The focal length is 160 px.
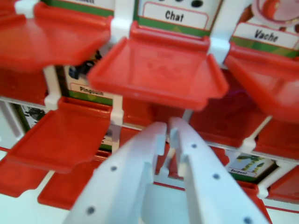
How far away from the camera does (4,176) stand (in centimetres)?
8.3

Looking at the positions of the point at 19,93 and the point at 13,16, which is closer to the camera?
the point at 13,16

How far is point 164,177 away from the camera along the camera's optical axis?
104mm

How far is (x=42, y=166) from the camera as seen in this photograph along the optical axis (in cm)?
5.3

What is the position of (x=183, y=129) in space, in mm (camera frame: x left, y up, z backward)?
(-13, -9, -66)

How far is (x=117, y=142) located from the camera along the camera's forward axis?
0.09 metres

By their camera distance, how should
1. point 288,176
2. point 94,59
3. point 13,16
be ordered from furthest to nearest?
point 288,176
point 94,59
point 13,16

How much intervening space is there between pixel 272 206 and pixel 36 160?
0.14 meters

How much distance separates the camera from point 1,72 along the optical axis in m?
0.07

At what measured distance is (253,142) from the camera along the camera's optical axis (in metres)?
0.07

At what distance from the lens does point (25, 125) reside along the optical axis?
0.10 metres

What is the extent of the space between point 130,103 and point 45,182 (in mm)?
101

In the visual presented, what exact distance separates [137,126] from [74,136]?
2.8 cm

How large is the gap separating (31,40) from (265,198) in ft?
0.47

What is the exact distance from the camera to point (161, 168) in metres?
0.10

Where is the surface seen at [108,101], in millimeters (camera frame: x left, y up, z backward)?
(21, 3, -81)

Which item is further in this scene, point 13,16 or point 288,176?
point 288,176

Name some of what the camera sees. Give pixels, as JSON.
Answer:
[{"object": "card", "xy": [89, 88]}]
